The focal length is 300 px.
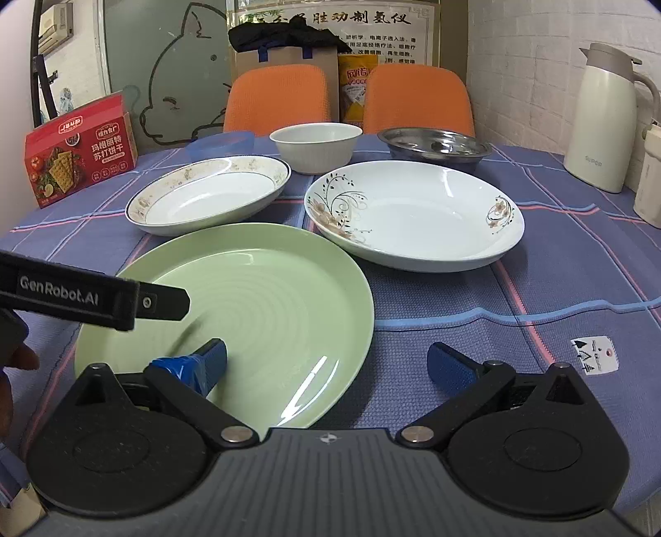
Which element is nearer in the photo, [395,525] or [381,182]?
[395,525]

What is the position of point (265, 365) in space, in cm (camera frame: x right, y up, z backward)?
(-3.3, -5.0, -15.2)

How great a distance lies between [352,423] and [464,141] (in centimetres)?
37.3

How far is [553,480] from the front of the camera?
0.034m

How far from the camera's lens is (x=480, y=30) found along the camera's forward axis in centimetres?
86.5

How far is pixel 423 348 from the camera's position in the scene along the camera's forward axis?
158 millimetres

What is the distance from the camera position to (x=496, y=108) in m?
0.898

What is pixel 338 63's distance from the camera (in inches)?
43.26

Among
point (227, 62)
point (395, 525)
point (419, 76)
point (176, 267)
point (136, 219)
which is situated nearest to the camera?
point (395, 525)

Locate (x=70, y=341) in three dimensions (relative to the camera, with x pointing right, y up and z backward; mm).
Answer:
(-187, -51, -159)

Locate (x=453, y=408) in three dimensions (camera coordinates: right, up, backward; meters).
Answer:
(0.029, -0.033, -0.064)

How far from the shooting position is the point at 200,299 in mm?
193

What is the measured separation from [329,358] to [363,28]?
4.686 ft

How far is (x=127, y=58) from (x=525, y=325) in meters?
1.983

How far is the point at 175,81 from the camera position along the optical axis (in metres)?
1.243

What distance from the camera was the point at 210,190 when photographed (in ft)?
1.086

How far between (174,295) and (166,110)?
1682 millimetres

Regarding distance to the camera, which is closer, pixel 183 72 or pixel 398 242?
pixel 398 242

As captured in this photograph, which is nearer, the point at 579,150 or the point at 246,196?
the point at 246,196

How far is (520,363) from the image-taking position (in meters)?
0.140

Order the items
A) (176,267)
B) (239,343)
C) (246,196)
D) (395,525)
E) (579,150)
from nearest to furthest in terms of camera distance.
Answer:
(395,525), (239,343), (176,267), (246,196), (579,150)

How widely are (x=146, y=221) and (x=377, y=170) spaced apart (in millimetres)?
242

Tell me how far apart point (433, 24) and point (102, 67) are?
5.904 ft
